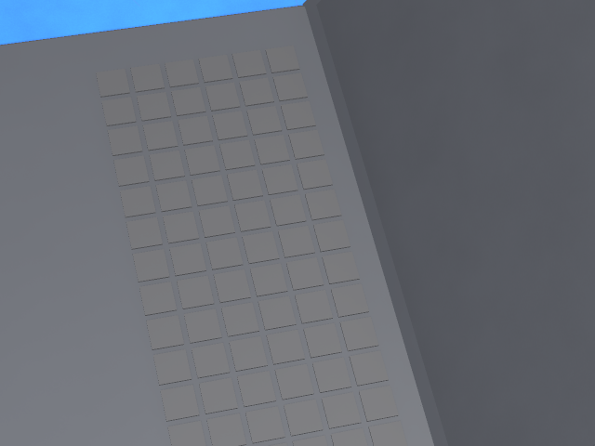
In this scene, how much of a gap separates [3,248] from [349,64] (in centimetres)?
20.9

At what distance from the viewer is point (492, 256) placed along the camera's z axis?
26.24 inches

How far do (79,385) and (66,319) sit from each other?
0.118 feet

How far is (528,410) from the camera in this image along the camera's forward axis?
0.638 m

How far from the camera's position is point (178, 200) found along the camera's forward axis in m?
0.738

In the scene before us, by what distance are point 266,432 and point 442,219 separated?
13.5cm

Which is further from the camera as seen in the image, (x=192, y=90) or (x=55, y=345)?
(x=192, y=90)

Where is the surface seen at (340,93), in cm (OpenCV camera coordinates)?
(2.4, -7.1, 77.4)

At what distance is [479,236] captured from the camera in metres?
0.675

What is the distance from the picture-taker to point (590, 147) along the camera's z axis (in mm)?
624

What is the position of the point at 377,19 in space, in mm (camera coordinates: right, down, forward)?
(43, -108, 754)

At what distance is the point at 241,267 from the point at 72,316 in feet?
0.290

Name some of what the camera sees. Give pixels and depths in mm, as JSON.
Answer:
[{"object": "laptop", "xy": [302, 229], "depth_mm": 737}]

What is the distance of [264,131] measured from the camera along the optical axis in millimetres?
764

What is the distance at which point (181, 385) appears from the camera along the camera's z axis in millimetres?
689

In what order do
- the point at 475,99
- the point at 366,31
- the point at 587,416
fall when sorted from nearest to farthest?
the point at 587,416 < the point at 475,99 < the point at 366,31

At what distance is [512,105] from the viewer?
26.22 inches

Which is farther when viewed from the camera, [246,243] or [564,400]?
[246,243]
